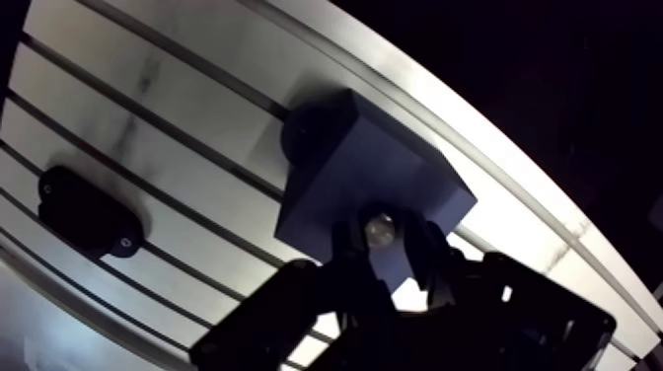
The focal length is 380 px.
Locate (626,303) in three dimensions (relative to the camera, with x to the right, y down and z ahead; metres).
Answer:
(0.344, 0.127, 0.303)

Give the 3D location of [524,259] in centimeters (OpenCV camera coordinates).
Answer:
(17.1, 5.8, 27.6)

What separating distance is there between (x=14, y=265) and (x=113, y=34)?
0.885 feet

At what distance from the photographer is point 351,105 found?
0.638ft

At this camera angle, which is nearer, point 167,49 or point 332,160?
point 332,160

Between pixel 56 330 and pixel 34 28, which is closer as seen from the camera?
pixel 34 28

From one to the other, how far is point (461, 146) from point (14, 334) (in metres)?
0.54

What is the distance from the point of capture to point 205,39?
0.21m

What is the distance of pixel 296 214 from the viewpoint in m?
0.18

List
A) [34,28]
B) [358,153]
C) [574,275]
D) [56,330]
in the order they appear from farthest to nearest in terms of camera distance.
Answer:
[56,330] → [574,275] → [34,28] → [358,153]

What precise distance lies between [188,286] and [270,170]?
0.428ft

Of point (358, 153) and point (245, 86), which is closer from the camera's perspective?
point (358, 153)

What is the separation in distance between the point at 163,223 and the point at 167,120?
0.268 ft

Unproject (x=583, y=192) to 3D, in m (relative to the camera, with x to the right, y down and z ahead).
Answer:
(0.215, 0.003, 0.251)

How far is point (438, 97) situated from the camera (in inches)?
8.83

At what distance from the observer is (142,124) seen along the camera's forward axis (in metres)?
0.24

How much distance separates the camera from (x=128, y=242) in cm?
26.8

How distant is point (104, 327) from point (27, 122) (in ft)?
0.69

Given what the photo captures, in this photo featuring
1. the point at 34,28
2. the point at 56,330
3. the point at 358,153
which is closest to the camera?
the point at 358,153

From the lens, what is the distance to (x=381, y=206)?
17.9cm

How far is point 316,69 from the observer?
0.22m

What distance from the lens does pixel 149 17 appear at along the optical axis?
0.676 ft

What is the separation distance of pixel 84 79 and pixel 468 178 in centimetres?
28.1
